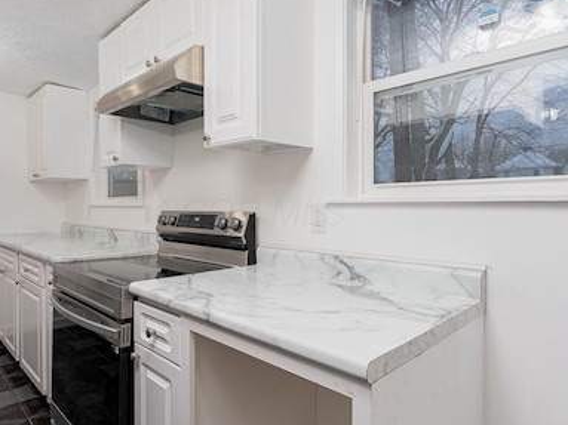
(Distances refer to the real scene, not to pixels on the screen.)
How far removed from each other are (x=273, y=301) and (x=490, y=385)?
699 mm

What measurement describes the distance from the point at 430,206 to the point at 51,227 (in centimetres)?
358

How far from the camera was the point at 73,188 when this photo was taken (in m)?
3.54

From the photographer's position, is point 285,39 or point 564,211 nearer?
point 564,211

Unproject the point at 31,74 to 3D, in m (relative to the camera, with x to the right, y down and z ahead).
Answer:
(-2.02, -1.10, 2.82)

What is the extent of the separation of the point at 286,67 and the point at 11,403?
2441 millimetres

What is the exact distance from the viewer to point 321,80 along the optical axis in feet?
5.19

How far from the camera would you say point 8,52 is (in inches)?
94.2

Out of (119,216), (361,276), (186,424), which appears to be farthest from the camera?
(119,216)

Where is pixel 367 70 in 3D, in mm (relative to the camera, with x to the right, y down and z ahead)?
(324, -573, 1554)

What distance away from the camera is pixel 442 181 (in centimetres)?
137

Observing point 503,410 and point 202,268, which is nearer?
point 503,410

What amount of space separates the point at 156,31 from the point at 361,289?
1.53 meters

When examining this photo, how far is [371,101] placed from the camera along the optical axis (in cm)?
154

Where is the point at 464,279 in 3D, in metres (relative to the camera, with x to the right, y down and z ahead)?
(0.54, 0.20, 1.21)

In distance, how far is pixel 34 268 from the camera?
7.11 ft

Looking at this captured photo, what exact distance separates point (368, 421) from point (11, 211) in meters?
3.74

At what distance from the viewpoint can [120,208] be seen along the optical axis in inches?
114

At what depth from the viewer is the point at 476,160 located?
1.31 m

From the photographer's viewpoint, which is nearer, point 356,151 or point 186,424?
point 186,424

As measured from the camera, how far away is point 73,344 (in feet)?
4.97

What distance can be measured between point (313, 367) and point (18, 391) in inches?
94.3

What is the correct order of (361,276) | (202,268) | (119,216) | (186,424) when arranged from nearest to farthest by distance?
(186,424) < (361,276) < (202,268) < (119,216)
